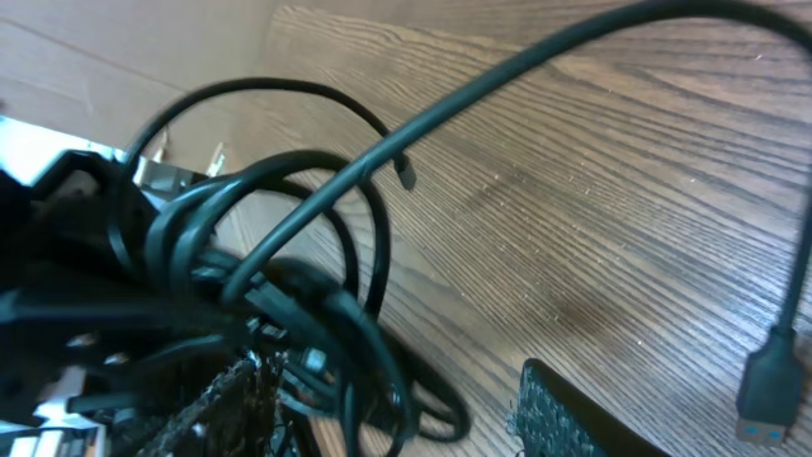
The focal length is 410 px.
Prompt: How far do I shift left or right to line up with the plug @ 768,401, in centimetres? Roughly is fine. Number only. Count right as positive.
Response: 13

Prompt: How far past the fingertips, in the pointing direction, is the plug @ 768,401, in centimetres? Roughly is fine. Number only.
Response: 4

